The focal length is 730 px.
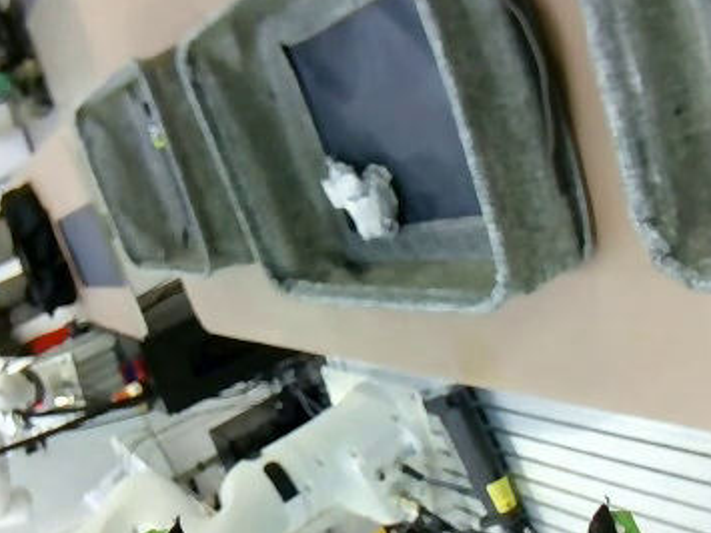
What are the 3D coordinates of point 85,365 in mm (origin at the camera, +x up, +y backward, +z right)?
(-305, -2208, -862)

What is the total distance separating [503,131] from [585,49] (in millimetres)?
63

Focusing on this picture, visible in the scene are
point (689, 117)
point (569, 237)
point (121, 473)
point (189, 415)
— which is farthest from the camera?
point (189, 415)

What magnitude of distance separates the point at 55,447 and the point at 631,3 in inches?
105.18

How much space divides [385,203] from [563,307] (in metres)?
0.159

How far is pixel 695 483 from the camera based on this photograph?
1.850ft

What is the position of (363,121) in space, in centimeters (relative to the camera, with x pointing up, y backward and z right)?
(10.6, -52.8, 0.6)

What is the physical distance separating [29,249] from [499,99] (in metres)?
2.276

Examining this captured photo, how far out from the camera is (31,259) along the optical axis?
7.650 feet

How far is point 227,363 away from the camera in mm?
1995

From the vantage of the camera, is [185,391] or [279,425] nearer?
[185,391]

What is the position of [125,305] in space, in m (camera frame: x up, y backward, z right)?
(-0.102, -1.983, -0.645)

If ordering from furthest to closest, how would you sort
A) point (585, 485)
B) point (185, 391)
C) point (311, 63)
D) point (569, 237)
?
point (185, 391), point (585, 485), point (311, 63), point (569, 237)

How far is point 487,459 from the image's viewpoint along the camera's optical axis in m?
0.789

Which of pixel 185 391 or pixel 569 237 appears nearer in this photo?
pixel 569 237

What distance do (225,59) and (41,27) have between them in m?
4.088

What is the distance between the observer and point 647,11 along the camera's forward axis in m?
0.282

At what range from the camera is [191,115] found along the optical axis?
64.8 centimetres

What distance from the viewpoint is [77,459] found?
2.581m

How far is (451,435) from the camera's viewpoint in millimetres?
813

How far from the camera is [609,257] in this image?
39.8 cm

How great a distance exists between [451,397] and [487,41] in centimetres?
51.4

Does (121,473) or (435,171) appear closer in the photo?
(435,171)
